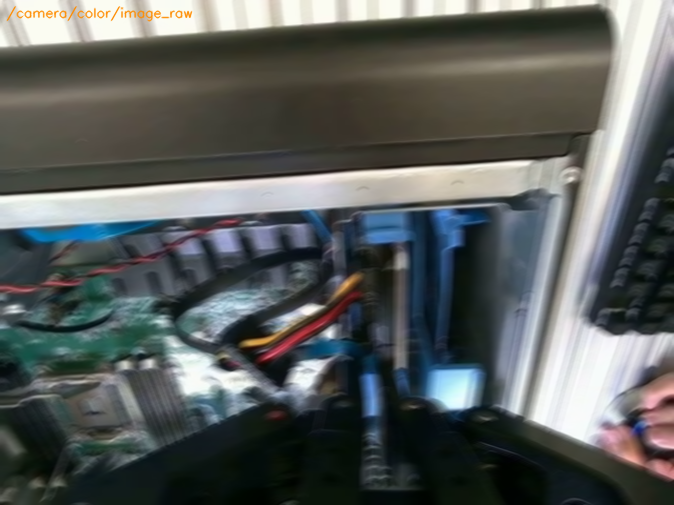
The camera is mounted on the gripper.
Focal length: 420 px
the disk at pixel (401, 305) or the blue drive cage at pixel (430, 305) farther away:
The blue drive cage.
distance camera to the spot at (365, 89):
11.0 cm.
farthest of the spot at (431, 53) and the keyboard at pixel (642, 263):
The keyboard at pixel (642, 263).
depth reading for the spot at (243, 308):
33.3 cm.
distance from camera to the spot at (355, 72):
10.9 cm.
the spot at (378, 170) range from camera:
12.3 cm.
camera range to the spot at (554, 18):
10.9 cm.
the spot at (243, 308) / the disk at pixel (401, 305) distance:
19.4 cm.
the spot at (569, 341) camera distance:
38.3 cm.
